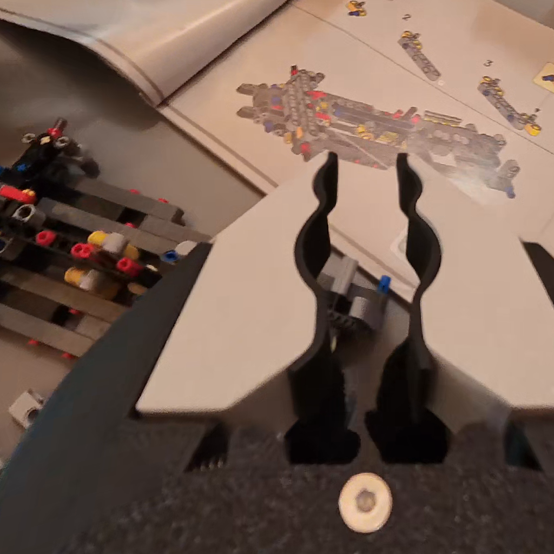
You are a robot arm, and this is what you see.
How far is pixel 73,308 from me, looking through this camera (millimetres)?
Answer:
212
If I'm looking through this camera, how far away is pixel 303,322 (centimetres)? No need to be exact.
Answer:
8
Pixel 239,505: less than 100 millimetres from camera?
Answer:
yes
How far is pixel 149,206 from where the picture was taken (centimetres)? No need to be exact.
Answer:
22
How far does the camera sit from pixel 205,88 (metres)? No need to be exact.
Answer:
0.25
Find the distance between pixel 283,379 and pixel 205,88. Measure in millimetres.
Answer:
217
